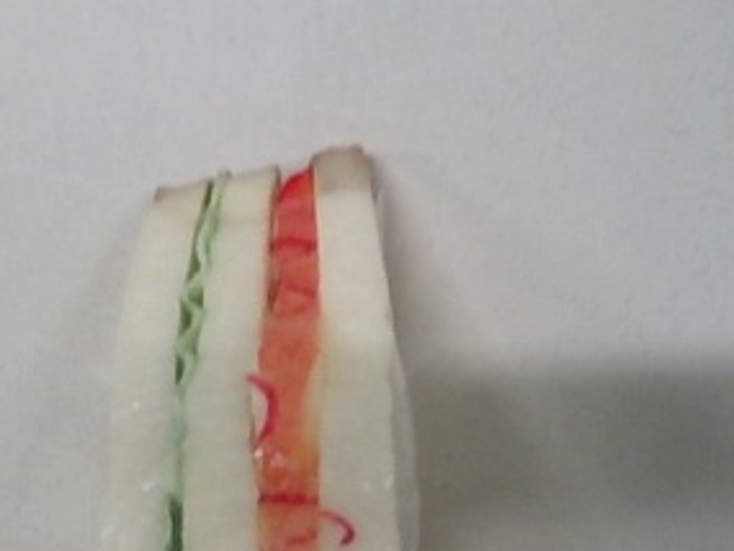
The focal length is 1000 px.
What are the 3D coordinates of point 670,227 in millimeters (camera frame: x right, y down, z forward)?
(61, -9, 210)

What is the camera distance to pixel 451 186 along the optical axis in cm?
21.2

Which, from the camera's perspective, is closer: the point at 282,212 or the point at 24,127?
the point at 282,212

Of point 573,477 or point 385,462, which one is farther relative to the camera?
point 573,477

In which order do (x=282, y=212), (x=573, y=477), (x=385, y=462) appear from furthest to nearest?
(x=573, y=477), (x=282, y=212), (x=385, y=462)

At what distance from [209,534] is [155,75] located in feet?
0.349

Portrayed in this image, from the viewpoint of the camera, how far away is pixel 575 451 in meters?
0.214

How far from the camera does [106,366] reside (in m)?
0.219

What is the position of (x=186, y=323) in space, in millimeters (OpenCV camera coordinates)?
(-32, 9, 177)

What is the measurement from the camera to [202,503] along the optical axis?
6.03 inches

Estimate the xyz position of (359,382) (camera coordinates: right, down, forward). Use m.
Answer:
(-0.001, 0.018, 0.163)

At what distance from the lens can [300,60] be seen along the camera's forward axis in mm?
213

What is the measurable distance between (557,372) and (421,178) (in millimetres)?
50

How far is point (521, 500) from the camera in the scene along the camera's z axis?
21.5 cm

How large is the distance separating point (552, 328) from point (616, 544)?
0.163 feet

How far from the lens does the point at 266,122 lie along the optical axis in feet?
0.704

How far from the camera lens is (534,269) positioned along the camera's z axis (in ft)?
0.695

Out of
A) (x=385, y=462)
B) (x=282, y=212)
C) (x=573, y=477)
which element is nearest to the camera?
(x=385, y=462)

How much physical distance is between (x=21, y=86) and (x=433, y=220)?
93 mm

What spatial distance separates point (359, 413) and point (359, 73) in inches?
3.22

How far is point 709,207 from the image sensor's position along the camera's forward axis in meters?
0.209

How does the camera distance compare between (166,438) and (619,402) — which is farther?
(619,402)

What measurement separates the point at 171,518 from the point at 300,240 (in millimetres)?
59
